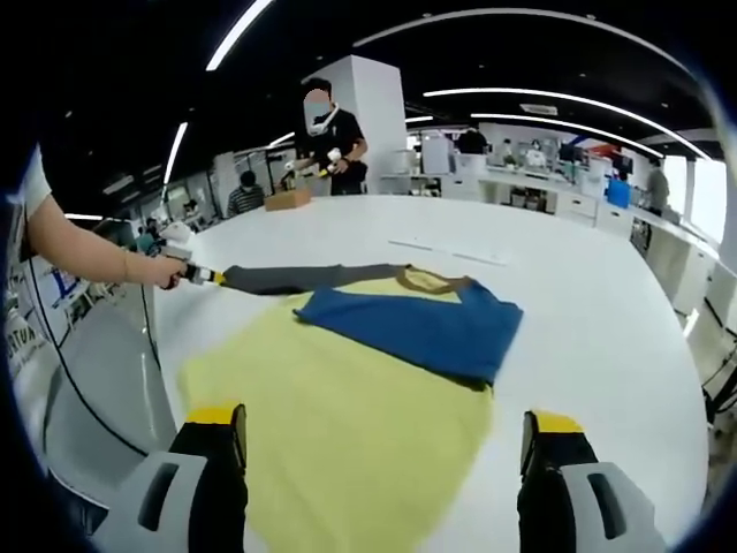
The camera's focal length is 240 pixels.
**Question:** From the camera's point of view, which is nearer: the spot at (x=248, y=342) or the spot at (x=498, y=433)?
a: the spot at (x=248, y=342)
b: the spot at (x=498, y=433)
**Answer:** b

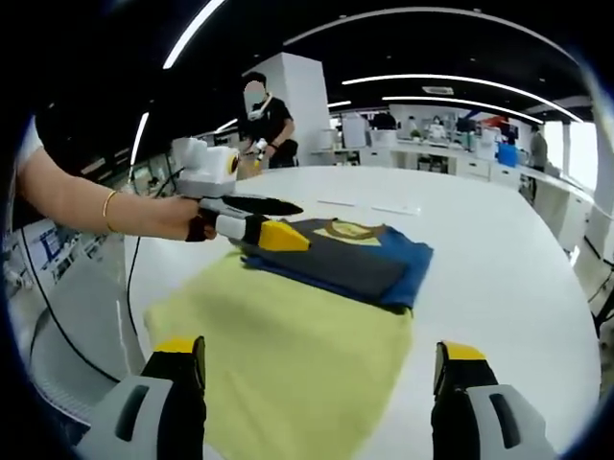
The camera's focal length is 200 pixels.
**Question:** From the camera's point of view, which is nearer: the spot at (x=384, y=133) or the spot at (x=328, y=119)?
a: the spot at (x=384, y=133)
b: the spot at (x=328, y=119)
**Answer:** a

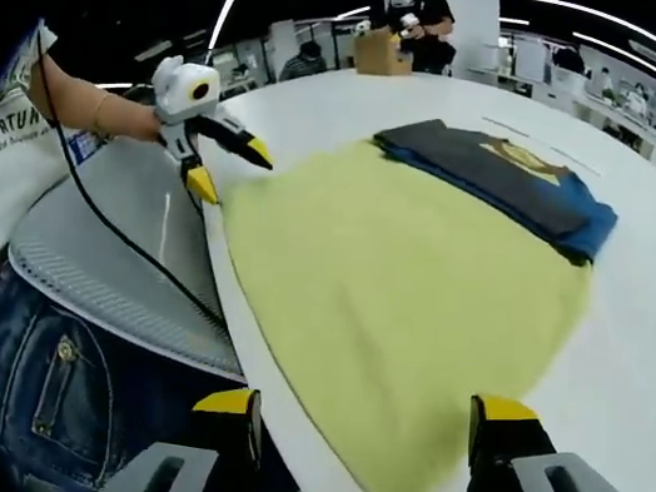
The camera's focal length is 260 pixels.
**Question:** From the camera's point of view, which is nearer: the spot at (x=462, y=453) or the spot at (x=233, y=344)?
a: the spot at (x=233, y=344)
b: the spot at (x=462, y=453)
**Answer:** b

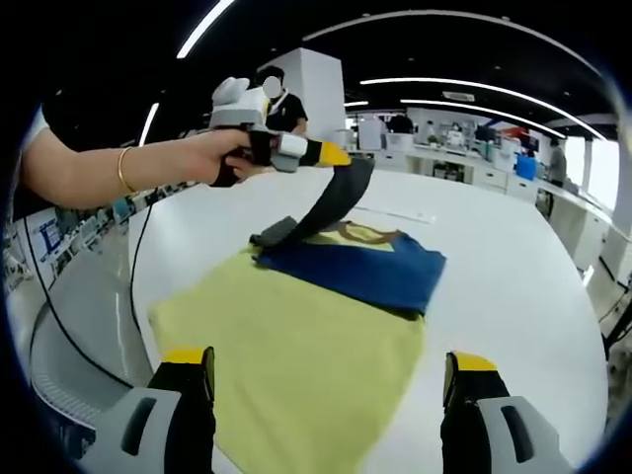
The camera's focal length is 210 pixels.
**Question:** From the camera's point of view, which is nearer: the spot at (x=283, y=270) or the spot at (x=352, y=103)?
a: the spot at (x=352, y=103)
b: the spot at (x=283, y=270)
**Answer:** b

